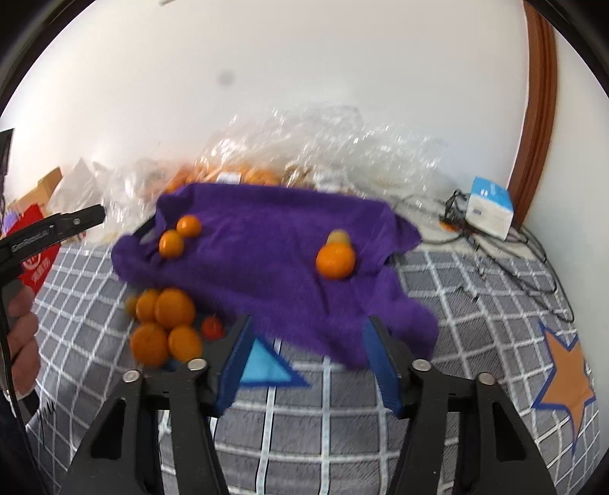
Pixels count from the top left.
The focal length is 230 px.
From the lens, pixel (x=352, y=99) is about 35.9 centimetres away.
From the lens, pixel (x=438, y=157) is about 34.1 centimetres away.
In this image, the depth of pixel (x=504, y=200) is roughly 29.9 centimetres.
Of the two, pixel (x=332, y=435) and pixel (x=124, y=154), the farther is pixel (x=124, y=154).
In camera coordinates, pixel (x=288, y=71) has a depth of 33.2 centimetres.
Pixel (x=336, y=449) lies at roughly 12.4 centimetres from the camera.
The distance from pixel (x=124, y=154) to pixel (x=288, y=71) is 48.9 centimetres.
